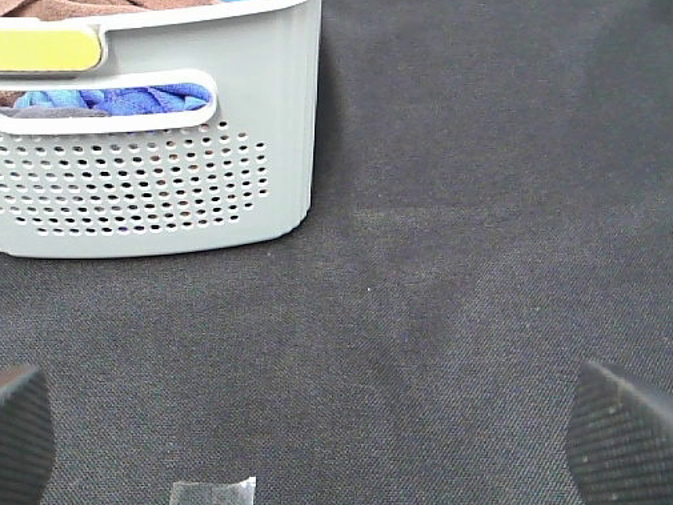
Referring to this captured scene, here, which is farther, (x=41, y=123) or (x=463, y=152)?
(x=463, y=152)

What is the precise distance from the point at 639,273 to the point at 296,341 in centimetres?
23.3

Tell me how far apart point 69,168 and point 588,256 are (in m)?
0.340

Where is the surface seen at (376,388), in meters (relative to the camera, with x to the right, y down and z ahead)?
(0.023, 0.080, 0.389)

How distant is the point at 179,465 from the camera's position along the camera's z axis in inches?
13.98

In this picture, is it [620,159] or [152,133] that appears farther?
[620,159]

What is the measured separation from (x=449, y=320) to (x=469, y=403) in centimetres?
5.7

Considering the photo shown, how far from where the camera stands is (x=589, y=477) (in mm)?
118

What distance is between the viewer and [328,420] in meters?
0.375

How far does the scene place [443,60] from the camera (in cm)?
60.4

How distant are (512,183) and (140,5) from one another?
30.8cm

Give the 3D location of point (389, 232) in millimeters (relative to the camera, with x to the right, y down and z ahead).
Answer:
(38, -14, 468)

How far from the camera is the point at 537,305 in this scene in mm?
430

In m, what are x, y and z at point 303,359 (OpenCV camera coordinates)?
(-0.020, 0.065, 0.400)

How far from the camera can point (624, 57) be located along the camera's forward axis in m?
0.612

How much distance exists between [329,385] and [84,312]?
0.540ft

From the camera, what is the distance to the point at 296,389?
1.268 feet

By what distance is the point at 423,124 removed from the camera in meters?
0.545

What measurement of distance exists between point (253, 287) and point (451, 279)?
131 mm

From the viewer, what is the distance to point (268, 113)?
14.48 inches
